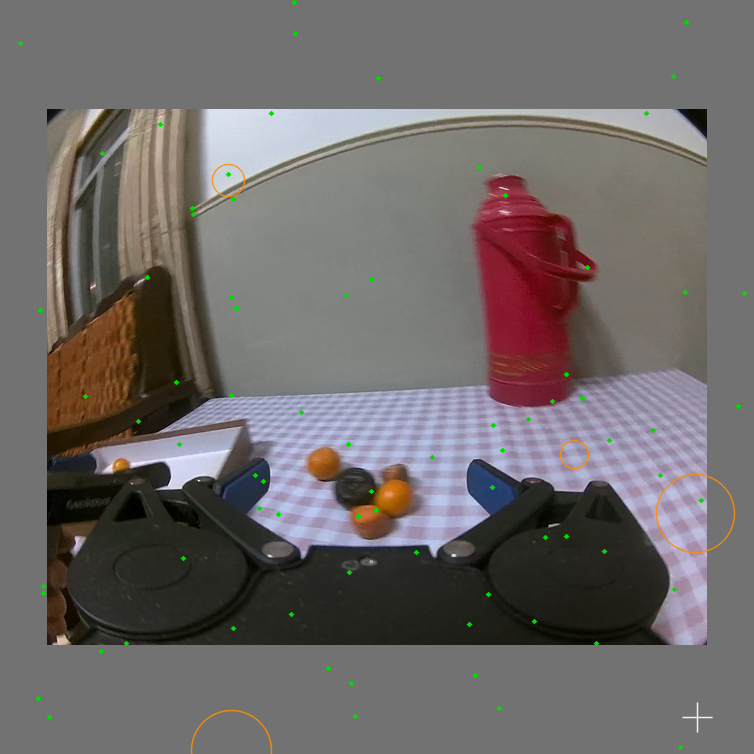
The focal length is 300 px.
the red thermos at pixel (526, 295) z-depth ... 381 millimeters
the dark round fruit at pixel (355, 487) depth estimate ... 270 millimeters
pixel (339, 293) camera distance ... 620 millimeters
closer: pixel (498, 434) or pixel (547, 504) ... pixel (547, 504)
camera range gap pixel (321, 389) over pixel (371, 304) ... 93 millimeters
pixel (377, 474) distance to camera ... 329 millimeters
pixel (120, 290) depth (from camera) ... 700 millimeters
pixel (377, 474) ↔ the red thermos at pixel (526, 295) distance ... 315 millimeters
